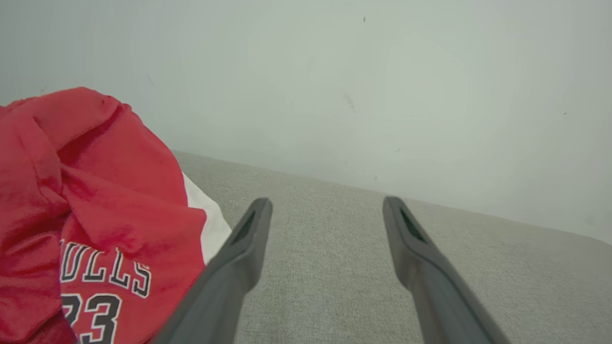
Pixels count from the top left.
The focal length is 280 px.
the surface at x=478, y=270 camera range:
12.0 inches
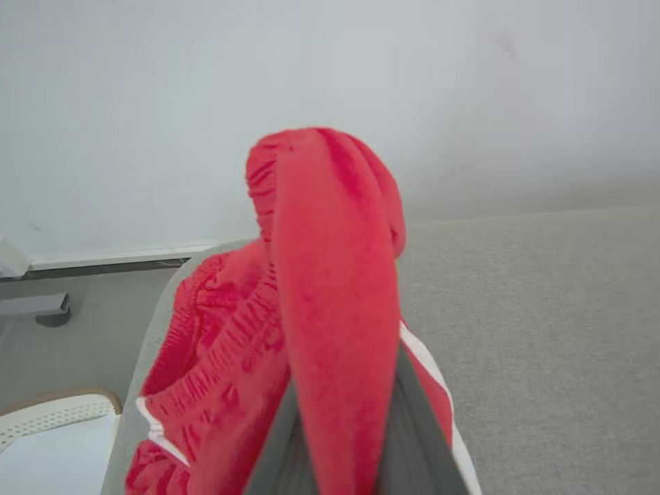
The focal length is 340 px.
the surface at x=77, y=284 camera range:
33.6 inches
